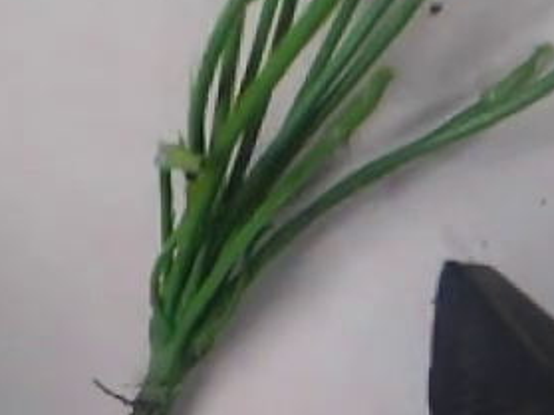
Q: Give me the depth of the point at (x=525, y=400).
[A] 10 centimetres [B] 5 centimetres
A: A
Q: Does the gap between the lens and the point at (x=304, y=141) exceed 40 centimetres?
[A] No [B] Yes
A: A
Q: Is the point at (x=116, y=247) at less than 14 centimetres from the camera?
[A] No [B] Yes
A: A
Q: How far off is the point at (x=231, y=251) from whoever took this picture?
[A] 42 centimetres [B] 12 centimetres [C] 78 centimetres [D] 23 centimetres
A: D
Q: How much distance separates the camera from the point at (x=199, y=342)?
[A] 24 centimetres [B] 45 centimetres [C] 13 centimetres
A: A
